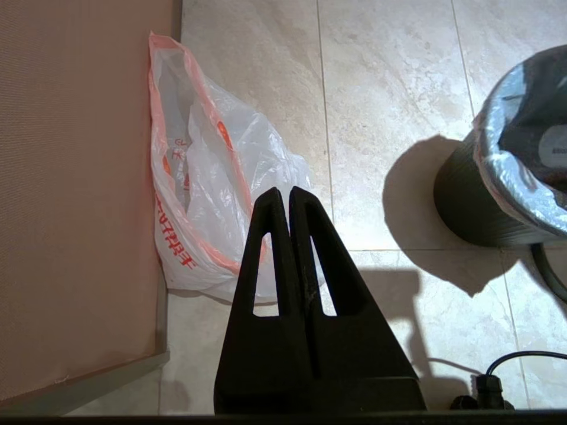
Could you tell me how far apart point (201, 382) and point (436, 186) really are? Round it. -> I get 22 inches.
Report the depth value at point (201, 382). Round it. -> Its depth is about 25 inches.
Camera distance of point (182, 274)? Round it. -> It's 21 inches away.
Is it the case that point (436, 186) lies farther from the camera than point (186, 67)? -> yes
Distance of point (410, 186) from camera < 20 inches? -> no
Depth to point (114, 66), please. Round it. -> The camera is 15 inches from point (114, 66).
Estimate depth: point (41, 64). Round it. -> Close to 10 inches.
